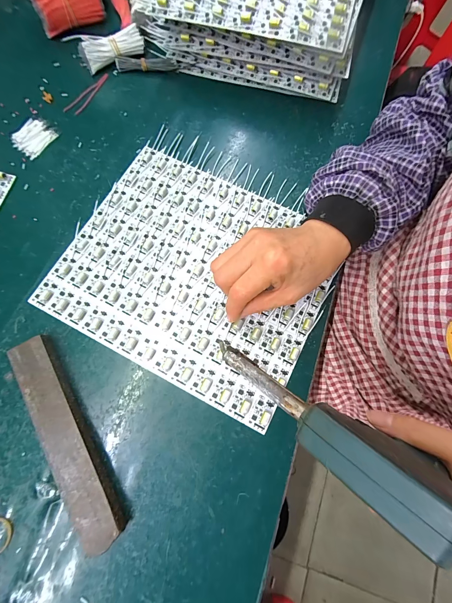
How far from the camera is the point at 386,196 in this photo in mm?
230

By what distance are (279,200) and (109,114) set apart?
0.27m

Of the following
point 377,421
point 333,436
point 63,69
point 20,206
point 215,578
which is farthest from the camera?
point 63,69

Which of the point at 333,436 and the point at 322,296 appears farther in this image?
the point at 322,296

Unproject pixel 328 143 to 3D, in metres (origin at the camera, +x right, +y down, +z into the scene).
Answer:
(0.137, -0.212, 0.334)

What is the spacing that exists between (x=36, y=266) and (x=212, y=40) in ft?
1.22

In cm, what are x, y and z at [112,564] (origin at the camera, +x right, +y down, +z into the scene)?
(-9.9, 22.9, 21.8)

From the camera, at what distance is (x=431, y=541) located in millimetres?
111

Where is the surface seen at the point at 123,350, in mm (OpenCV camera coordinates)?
(-109, 51, 264)

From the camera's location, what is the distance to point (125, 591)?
211 millimetres

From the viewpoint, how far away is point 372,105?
346mm

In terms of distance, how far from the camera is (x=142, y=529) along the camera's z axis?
0.734 ft

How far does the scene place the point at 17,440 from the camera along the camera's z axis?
0.797 ft

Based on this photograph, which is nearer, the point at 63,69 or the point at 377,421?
the point at 377,421

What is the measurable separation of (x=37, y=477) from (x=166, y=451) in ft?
0.40

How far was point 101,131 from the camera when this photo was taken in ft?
1.12

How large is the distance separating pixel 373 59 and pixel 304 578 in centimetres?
129.3

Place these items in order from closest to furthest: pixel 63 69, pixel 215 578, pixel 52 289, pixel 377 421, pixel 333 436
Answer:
pixel 333 436, pixel 377 421, pixel 215 578, pixel 52 289, pixel 63 69

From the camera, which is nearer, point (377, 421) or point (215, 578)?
point (377, 421)

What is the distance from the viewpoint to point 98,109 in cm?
35.3

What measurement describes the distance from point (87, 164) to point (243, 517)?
438 mm

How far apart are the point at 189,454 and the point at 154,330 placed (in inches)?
4.99

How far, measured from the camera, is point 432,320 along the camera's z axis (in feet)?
0.63
